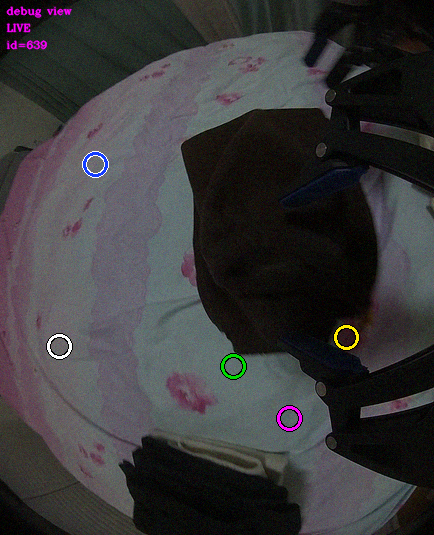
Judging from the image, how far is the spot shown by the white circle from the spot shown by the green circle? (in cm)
37.6 cm
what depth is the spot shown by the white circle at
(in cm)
30.7 cm
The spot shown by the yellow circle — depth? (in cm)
20.9 cm
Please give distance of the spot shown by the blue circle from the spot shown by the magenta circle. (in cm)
62.0 cm
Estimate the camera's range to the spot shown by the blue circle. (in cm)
37.8 cm
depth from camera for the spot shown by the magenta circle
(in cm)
20.4 cm
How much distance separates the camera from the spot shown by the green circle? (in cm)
22.6 cm
